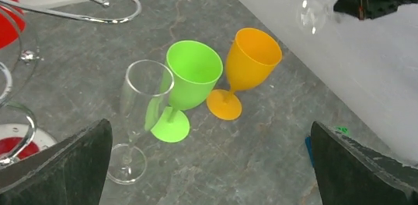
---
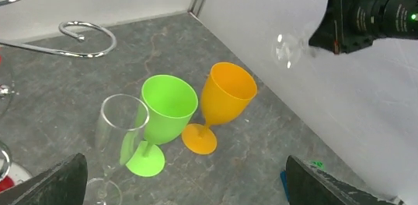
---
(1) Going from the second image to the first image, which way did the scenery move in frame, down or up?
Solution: up
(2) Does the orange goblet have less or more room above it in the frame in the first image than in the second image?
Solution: less
